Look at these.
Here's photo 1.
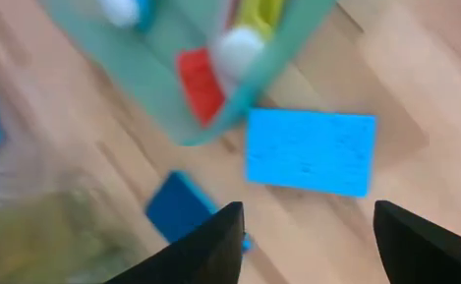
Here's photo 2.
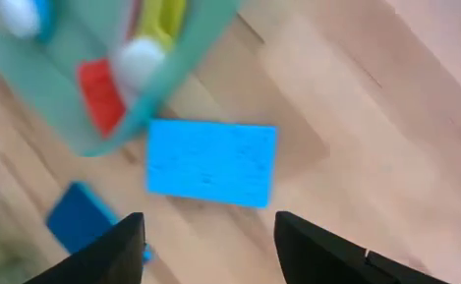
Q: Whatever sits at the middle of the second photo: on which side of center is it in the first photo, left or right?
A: right
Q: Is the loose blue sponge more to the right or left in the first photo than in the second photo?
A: right
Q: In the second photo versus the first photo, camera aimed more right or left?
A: right
